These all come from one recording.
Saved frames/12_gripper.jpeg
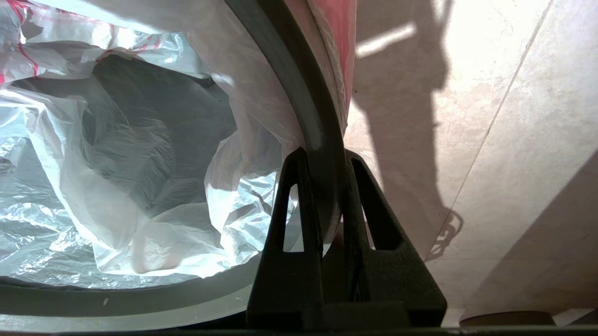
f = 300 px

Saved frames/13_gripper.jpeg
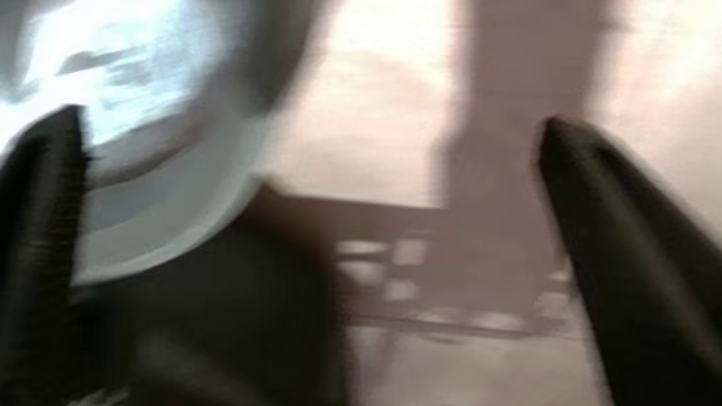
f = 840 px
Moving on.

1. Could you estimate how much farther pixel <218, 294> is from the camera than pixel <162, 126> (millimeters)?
376 mm.
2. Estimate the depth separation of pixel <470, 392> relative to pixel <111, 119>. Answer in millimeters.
703 mm.
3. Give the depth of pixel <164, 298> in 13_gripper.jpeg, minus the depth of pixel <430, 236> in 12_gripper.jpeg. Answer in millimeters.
-109 mm.
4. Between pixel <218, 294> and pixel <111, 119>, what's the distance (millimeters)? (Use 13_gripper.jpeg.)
382 mm.
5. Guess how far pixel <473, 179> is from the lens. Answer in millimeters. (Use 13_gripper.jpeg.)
659 mm.
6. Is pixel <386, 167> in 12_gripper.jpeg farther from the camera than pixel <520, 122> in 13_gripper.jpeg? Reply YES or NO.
NO.
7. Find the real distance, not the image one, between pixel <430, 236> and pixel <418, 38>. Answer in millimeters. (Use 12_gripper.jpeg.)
453 mm.
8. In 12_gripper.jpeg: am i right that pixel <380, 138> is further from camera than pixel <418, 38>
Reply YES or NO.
YES.
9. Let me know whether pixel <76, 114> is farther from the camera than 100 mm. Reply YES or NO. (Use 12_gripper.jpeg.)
YES.
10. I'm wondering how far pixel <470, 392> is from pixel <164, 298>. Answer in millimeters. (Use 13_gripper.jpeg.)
482 mm.
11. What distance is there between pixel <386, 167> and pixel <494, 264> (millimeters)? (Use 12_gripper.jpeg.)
474 mm.
